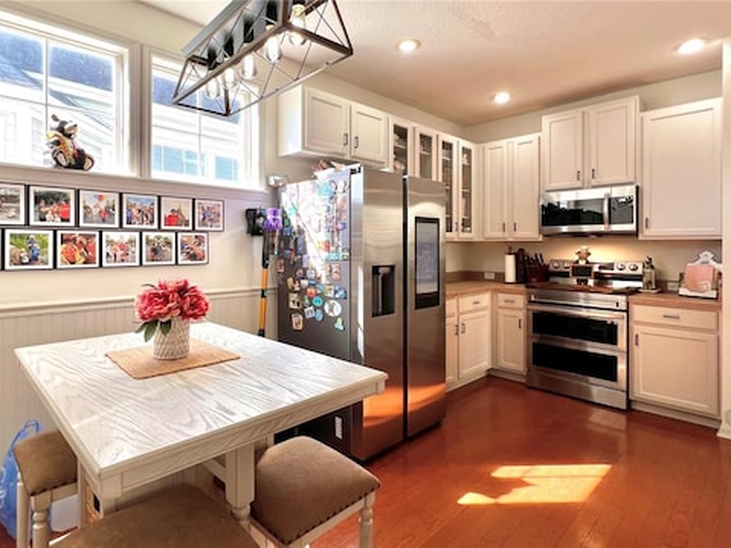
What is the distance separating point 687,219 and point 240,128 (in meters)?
3.43

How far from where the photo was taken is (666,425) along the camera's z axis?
3.34 meters

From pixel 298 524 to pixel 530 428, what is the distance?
97.1 inches

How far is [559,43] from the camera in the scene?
10.2ft

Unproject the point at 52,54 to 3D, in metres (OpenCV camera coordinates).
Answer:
(-1.69, -1.18, 2.13)

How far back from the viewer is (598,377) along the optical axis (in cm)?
369

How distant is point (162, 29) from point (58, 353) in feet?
6.62

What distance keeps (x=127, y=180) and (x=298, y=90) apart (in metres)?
1.30

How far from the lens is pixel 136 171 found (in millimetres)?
2353

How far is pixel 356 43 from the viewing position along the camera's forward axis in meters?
2.96

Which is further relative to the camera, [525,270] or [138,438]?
[525,270]

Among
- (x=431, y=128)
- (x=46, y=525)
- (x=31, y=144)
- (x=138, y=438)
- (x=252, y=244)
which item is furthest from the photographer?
(x=431, y=128)

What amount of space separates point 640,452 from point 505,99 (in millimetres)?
3136

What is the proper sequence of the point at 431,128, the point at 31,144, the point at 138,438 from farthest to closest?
the point at 431,128
the point at 31,144
the point at 138,438

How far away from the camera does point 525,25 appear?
2.82 m

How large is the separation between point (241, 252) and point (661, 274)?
3.57m

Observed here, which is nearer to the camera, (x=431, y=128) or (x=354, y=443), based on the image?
(x=354, y=443)

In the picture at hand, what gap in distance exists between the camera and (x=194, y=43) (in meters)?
1.46

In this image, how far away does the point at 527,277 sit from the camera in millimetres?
4459

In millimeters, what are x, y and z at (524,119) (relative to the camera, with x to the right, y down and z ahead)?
(1654, -1631, 4693)

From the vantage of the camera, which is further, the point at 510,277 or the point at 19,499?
the point at 510,277

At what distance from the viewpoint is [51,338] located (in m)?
2.05

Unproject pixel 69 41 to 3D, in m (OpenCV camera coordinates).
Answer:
(-1.62, -1.27, 2.18)
